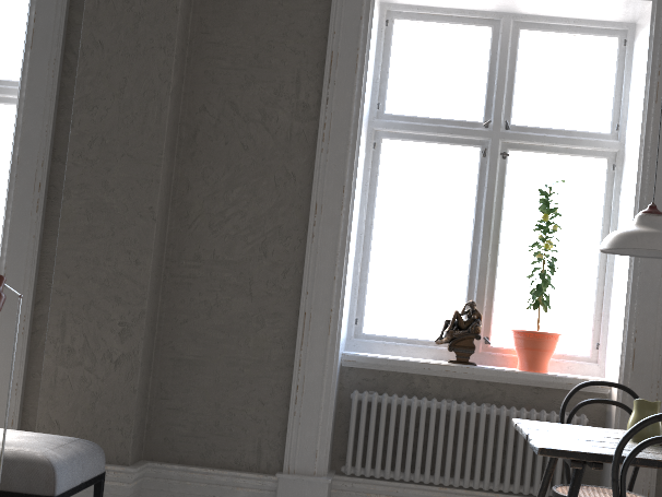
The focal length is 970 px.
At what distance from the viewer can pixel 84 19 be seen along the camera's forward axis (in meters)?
4.72

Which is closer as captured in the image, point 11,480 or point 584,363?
point 11,480

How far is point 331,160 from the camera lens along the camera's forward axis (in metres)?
4.74

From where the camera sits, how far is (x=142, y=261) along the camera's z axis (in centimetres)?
462

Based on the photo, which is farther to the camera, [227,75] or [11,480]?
[227,75]

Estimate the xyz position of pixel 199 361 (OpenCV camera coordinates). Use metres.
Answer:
(-0.64, 0.55, 4.76)

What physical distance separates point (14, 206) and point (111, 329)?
836mm

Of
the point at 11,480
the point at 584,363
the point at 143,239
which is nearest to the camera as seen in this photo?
the point at 11,480

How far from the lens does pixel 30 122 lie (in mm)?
4895

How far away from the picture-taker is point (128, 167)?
4.66 meters

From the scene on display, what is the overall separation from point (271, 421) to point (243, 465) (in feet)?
0.85

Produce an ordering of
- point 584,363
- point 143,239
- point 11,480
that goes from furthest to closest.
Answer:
point 584,363, point 143,239, point 11,480

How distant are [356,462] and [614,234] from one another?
185 cm

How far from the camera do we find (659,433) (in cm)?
368

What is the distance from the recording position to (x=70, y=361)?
4619mm

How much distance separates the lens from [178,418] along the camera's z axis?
4.75 meters

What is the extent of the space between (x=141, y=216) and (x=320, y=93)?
106cm

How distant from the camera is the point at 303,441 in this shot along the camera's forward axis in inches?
183

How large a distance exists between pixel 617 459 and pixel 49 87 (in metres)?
3.31

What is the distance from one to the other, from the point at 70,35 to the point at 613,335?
3113 mm

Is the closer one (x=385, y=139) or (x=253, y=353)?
(x=253, y=353)

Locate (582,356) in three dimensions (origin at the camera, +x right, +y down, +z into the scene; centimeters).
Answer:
(131, 56, 497)

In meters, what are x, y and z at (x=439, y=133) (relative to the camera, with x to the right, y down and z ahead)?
(0.57, -0.60, 5.09)
